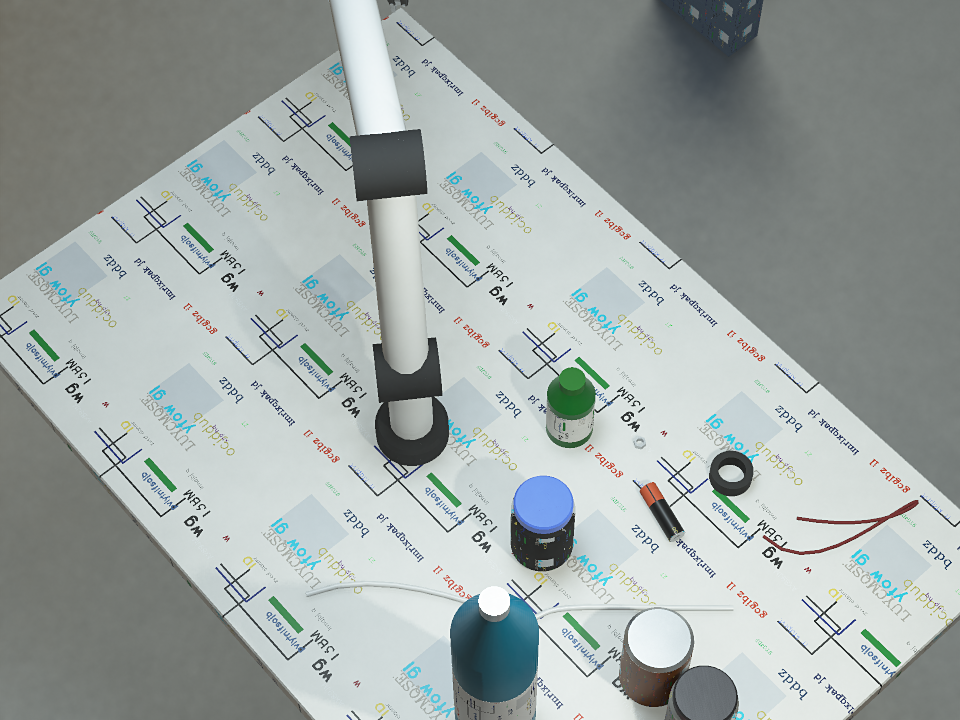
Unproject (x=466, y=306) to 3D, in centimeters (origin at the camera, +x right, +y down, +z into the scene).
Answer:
(-1.6, -6.5, 243.7)

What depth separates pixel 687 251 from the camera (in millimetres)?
3463

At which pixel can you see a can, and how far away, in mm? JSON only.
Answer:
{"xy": [654, 655], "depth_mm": 2092}

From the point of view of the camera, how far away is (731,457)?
90.93 inches

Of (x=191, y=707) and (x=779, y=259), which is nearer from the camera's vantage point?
(x=191, y=707)

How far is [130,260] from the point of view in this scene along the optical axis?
2.48m

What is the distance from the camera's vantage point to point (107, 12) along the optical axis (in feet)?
12.27

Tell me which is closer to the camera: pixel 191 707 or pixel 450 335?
pixel 450 335

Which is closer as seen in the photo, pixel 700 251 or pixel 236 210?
pixel 236 210

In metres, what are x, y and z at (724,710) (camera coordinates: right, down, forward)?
(0.252, 0.361, 2.063)

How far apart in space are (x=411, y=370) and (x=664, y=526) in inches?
13.61

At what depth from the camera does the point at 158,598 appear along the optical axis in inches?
123.92

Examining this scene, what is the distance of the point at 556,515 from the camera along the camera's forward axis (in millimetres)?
2171

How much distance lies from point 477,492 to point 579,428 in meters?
0.14

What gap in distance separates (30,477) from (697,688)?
1526mm

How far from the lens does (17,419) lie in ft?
10.86

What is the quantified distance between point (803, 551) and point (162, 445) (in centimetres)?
75.1

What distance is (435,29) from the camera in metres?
3.71
